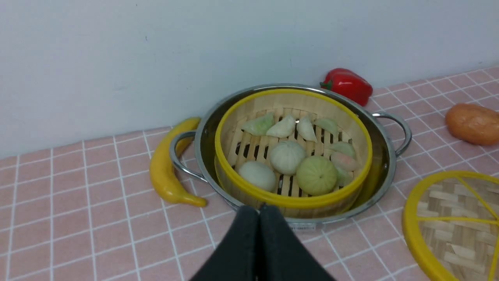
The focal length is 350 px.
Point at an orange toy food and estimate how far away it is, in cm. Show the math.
Location: (473, 123)
Endpoints: (471, 143), (473, 104)
Size in the image = √((473 − 471)² + (143 − 104)²) = 39 px
True size ≈ 6.7 cm
Distance = focal length × true size / size in the image = 350 × 6.7 / 39 = 60.1 cm
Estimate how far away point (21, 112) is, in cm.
50.5
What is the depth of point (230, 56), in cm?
55.8
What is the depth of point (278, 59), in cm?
59.6
